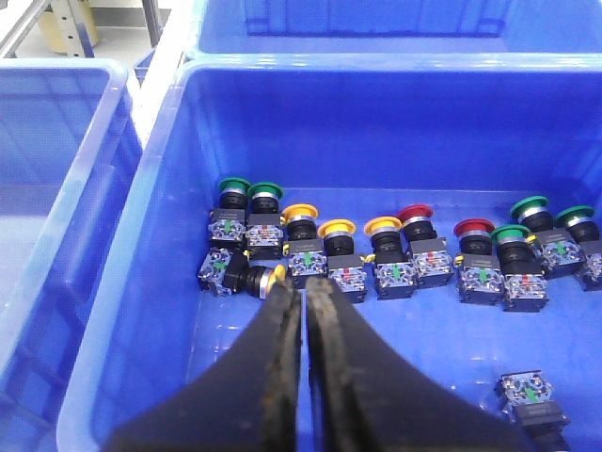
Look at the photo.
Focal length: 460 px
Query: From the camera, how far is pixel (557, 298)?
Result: 44 centimetres
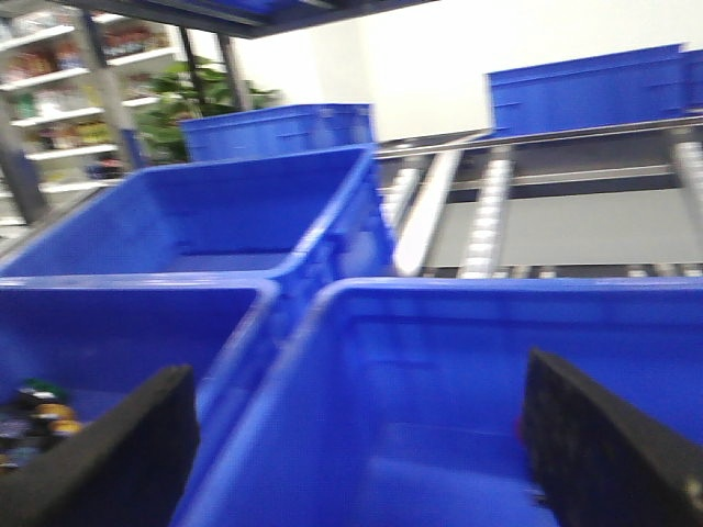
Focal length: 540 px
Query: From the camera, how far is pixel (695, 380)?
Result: 39 centimetres
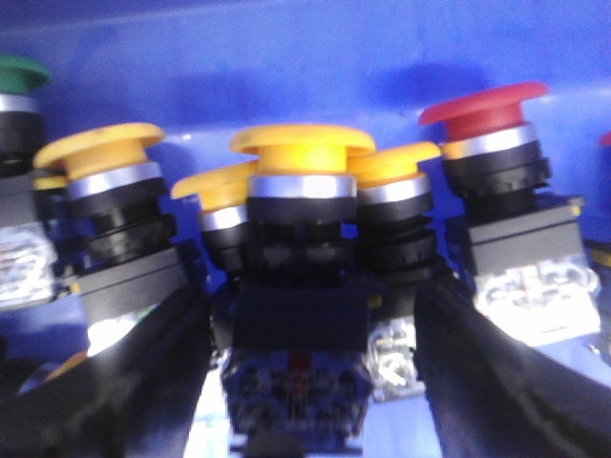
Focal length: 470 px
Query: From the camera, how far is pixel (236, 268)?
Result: 14 centimetres
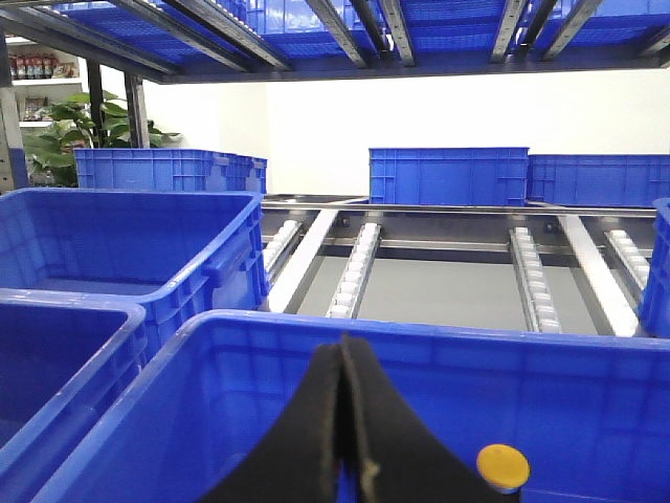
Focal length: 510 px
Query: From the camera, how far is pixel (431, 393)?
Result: 44 centimetres
